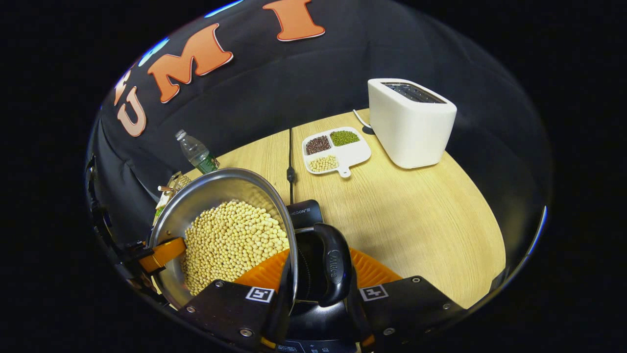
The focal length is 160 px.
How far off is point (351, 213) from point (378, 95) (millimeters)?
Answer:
The vector from point (378, 95) to point (351, 213) has a length of 263 mm.
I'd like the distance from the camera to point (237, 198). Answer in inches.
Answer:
Point (237, 198) appears at a camera distance of 8.5 in.
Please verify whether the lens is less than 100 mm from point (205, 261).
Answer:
no
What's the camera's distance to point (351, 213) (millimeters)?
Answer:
From the viewpoint of this photo, point (351, 213) is 261 mm away.
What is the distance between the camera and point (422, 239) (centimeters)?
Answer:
Along the camera's viewing axis, point (422, 239) is 19.0 cm out.
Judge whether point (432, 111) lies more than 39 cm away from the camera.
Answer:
no
